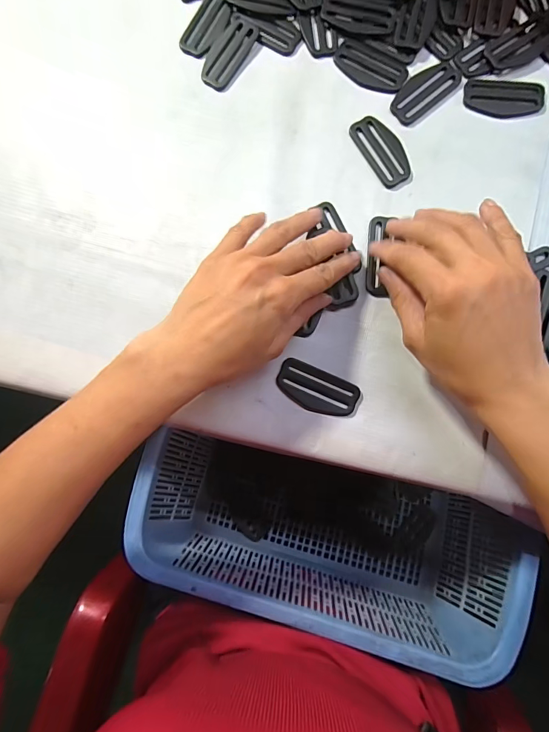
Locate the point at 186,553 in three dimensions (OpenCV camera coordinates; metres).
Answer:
(-0.087, 0.186, 0.373)

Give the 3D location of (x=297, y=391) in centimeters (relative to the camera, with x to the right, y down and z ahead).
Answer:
(1.7, 1.9, 27.4)

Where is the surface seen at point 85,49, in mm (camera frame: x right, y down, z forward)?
(-163, -272, 324)

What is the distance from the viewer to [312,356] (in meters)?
0.277

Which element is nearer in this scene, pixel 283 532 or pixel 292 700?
pixel 292 700

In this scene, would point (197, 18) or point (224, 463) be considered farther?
point (224, 463)

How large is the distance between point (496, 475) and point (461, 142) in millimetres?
251

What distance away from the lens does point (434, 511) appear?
0.431 meters

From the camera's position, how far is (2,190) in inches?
12.11

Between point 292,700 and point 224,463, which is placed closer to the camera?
point 292,700

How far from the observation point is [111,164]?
305mm

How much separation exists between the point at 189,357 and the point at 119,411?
49 millimetres

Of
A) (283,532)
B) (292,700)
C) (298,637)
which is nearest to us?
(292,700)

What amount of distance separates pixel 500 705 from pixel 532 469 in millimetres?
390

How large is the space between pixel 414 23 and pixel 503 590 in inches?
18.86

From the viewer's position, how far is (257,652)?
11.21 inches

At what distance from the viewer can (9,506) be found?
0.203 metres

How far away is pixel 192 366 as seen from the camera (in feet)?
0.708

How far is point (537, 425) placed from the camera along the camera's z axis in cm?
20.4

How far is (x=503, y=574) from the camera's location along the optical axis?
0.336m

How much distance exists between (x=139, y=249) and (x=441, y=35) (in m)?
0.295

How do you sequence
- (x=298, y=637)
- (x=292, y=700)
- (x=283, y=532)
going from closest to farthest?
(x=292, y=700) < (x=298, y=637) < (x=283, y=532)

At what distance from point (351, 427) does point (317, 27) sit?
32.3 cm
